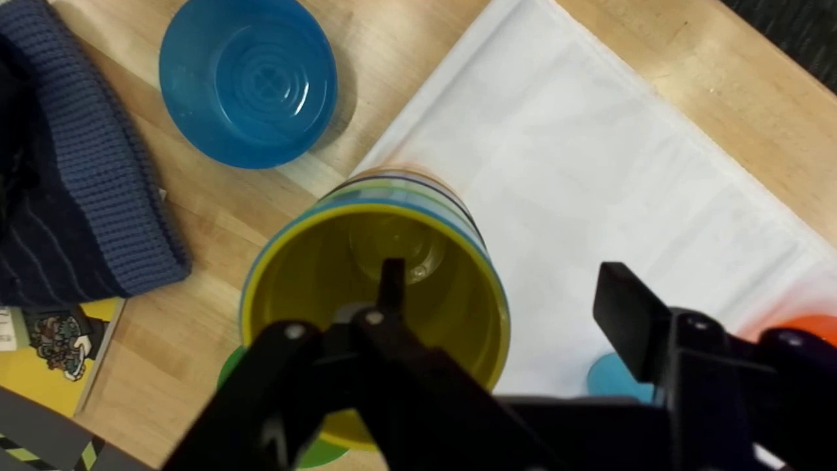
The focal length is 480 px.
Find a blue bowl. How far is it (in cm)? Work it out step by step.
Pixel: (248, 69)
Edge pixels: (160, 84), (337, 84)
Apparent span = 337 - 160 = 177 px
Real span ≈ 12.2 cm
Distance from the camera = focal length * real span / apparent span = 480 * 12.2 / 177 = 33.1 cm
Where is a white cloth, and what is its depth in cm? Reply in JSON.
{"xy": [594, 180], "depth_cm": 37.5}
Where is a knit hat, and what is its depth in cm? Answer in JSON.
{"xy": [91, 246], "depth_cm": 36.8}
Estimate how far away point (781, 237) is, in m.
0.379
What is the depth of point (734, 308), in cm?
39.4
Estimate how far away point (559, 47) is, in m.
0.351
